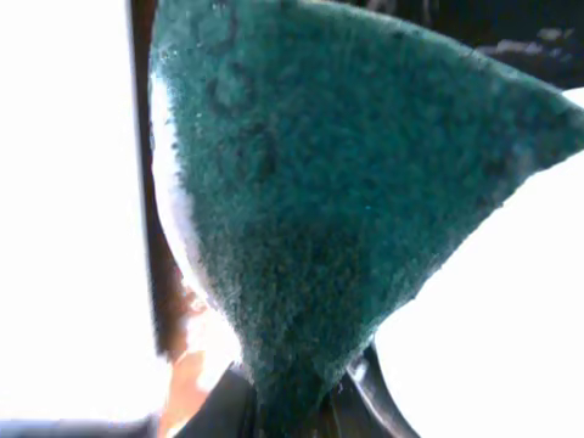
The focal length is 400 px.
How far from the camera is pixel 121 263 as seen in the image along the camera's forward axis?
17.8cm

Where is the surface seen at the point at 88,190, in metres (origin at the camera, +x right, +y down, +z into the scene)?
(-0.090, -0.013, 0.172)

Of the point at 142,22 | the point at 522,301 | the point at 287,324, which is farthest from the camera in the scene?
the point at 522,301

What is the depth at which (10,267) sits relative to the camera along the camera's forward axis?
17.7 cm

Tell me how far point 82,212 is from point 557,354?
24.7cm

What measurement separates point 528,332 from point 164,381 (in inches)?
7.31

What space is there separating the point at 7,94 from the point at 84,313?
101 mm

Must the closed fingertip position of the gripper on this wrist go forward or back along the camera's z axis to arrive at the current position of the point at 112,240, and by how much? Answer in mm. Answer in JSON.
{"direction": "forward", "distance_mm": 81}

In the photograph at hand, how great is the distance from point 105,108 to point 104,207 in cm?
4.3

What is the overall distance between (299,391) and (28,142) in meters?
0.164

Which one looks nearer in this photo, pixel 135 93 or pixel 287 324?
pixel 287 324

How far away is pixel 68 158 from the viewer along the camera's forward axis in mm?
169

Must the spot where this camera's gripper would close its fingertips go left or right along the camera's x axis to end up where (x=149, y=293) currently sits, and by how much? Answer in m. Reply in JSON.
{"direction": "left", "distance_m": 0.063}

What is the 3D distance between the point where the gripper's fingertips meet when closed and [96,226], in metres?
0.120

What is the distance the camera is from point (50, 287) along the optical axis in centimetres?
17.9

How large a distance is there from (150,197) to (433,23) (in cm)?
14.6

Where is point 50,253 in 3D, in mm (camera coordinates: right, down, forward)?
(-110, 16, 176)

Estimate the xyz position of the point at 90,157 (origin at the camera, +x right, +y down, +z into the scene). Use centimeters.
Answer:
(-8.8, -2.7, 16.9)

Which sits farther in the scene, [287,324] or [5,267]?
[5,267]

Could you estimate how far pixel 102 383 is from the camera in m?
0.188

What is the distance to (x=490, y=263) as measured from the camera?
197mm

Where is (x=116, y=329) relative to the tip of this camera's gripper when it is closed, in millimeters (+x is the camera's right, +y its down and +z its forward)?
(-80, 18, 88)

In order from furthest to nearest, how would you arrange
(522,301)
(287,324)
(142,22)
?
(522,301) → (142,22) → (287,324)

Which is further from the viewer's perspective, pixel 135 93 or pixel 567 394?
pixel 567 394

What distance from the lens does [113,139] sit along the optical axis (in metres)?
0.168

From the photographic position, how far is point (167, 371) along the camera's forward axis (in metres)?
0.187

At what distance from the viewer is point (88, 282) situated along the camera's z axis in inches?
7.06
